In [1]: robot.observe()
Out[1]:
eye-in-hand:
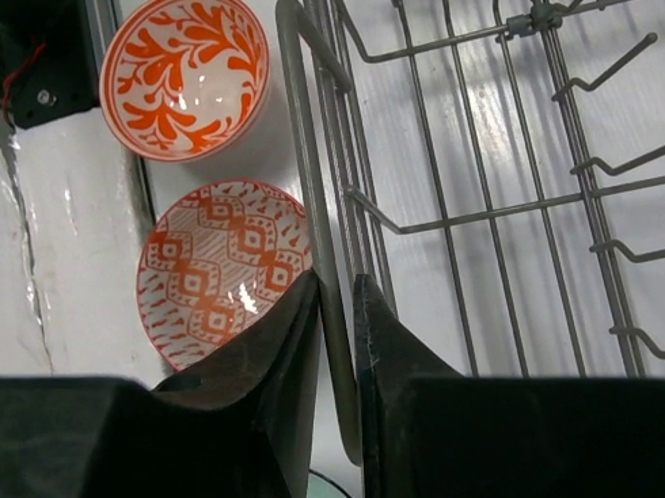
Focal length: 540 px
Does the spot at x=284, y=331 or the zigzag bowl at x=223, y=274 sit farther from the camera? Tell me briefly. the zigzag bowl at x=223, y=274
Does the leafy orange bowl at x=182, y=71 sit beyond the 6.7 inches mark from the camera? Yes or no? yes
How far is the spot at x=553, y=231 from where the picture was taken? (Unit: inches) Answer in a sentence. I'd say 12.4 inches.
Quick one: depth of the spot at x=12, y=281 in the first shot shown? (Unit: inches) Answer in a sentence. That's 16.1 inches.
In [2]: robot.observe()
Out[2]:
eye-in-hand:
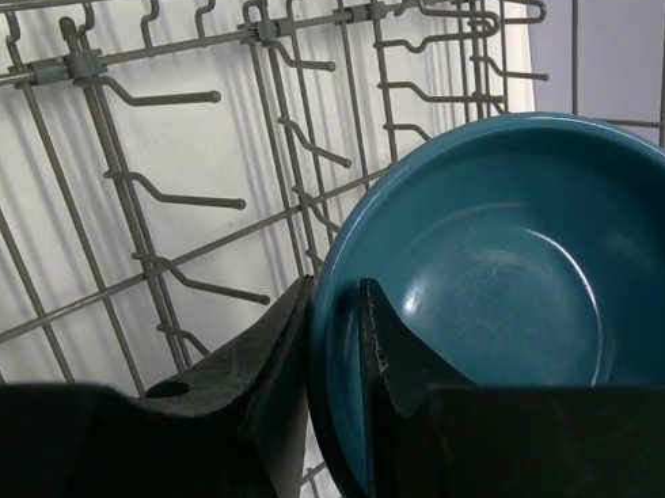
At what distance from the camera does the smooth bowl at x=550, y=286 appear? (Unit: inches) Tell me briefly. Around 6.6 inches.
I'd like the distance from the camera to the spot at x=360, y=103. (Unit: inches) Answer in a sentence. I'd say 15.3 inches.
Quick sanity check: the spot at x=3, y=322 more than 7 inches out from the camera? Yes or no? yes
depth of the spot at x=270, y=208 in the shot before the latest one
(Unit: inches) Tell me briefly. Looks like 13.2 inches.
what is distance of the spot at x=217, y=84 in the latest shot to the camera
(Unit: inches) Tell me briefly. 12.5 inches.
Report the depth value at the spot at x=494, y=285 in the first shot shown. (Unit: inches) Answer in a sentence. I'd estimate 12.7 inches.
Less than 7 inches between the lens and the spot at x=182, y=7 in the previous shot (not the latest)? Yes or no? no
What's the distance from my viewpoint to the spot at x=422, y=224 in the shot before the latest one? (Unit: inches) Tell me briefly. 13.2 inches from the camera.
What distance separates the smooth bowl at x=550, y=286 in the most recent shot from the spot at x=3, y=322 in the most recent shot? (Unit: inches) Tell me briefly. Somewhere around 10.2 inches.
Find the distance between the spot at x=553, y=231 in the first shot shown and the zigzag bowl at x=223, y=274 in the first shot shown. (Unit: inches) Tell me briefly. Best guess: 8.3 inches.
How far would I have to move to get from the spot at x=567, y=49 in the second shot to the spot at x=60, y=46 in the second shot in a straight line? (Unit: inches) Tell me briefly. Roughly 17.5 inches.
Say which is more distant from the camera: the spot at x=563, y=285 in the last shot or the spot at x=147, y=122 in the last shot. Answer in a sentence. I'd go with the spot at x=147, y=122 in the last shot.
